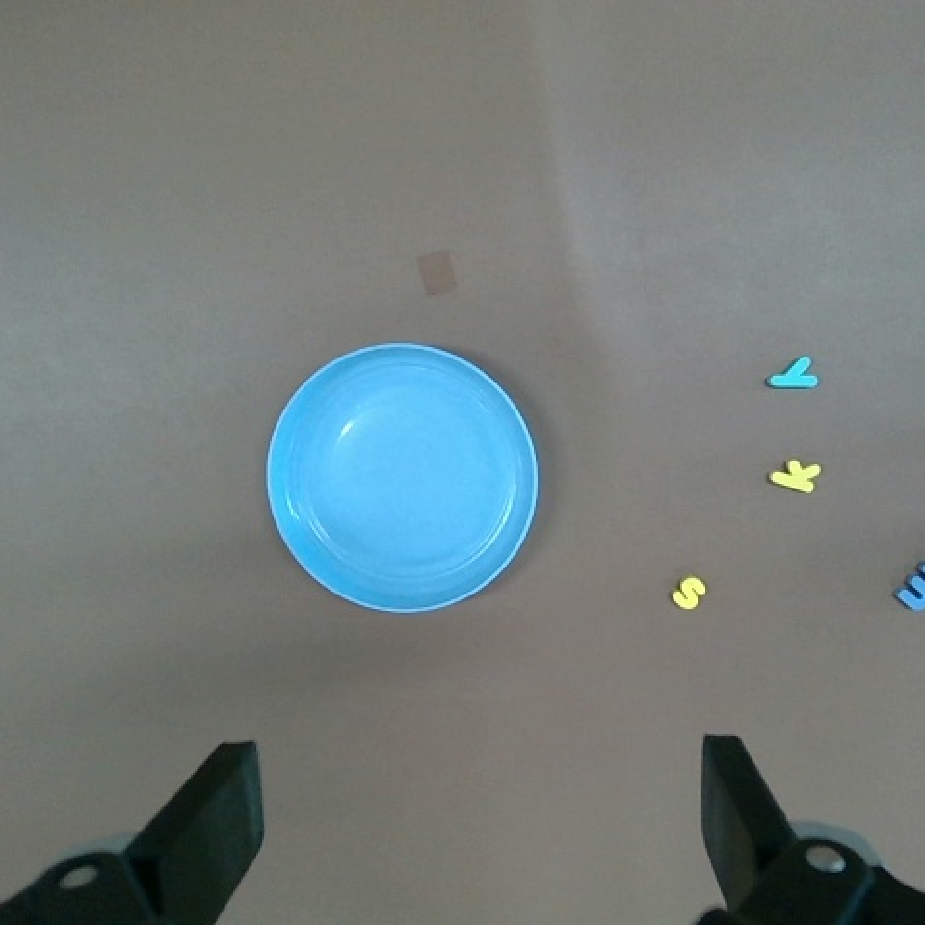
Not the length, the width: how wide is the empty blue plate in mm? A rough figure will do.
199 millimeters
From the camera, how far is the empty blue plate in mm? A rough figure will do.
562 millimeters
